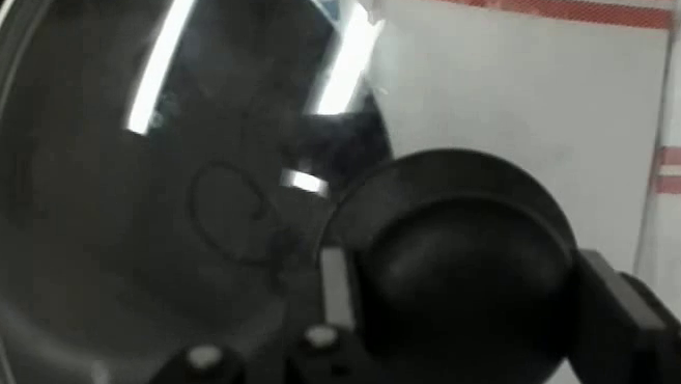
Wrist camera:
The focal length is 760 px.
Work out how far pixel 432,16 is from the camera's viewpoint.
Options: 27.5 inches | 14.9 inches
14.9 inches
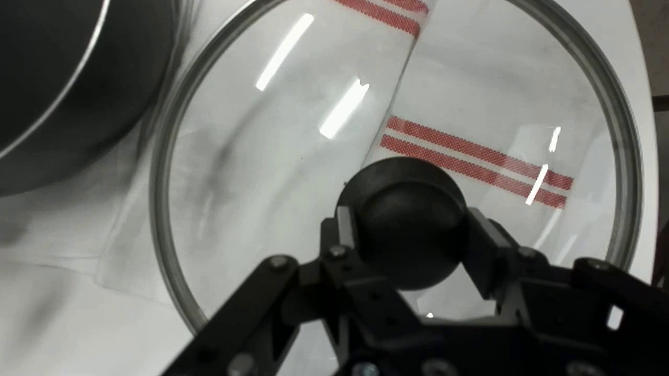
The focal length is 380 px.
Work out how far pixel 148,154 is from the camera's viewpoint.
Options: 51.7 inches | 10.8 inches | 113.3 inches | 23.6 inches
10.8 inches
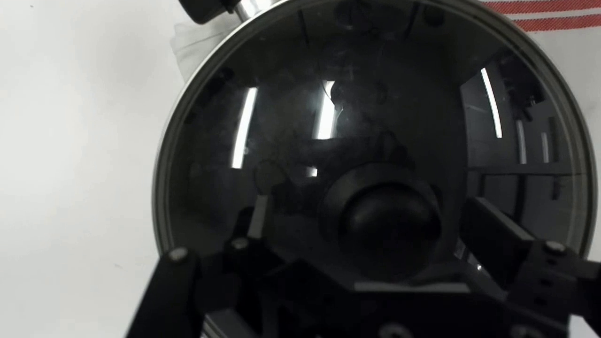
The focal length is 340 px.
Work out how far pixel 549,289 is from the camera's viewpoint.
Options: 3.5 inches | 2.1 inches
3.5 inches
